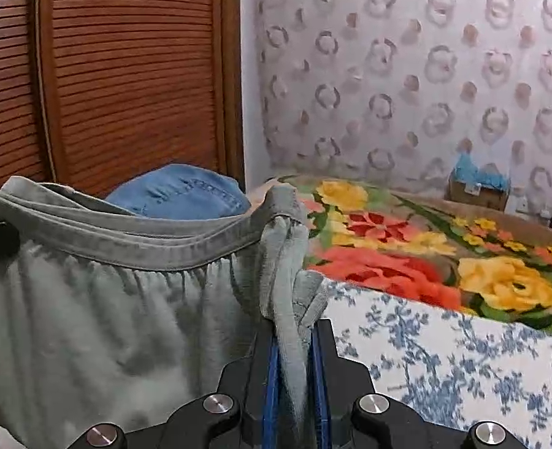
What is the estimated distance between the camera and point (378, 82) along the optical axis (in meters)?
2.048

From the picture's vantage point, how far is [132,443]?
0.071 m

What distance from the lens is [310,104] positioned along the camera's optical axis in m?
2.286

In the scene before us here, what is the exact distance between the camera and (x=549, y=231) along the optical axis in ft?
4.150

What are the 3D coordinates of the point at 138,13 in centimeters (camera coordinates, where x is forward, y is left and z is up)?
(91.3, 37.1, 57.3)

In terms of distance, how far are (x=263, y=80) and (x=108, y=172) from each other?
1657 millimetres

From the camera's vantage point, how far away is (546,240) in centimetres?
120.4

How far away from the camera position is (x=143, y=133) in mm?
1042

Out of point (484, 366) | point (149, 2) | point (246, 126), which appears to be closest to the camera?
point (484, 366)

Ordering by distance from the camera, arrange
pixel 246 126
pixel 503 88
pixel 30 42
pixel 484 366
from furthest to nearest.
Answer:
pixel 246 126 → pixel 503 88 → pixel 30 42 → pixel 484 366

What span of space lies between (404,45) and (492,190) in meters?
0.902

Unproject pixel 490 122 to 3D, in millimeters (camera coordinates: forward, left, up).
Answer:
(1847, -1140, 558)

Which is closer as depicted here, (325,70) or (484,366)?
(484,366)

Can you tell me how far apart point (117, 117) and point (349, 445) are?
102.0cm

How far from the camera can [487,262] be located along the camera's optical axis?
42.15 inches

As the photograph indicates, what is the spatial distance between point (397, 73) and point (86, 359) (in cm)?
216.8

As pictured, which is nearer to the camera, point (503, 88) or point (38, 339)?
point (38, 339)

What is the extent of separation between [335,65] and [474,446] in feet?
7.509

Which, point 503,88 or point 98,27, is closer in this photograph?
point 98,27

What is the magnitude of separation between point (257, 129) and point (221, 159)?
3.708ft

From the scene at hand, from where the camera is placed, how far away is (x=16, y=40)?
2.074 feet

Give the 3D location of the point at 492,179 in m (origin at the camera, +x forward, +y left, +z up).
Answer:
(1.862, -1.139, 0.251)

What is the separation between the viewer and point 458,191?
6.245 ft
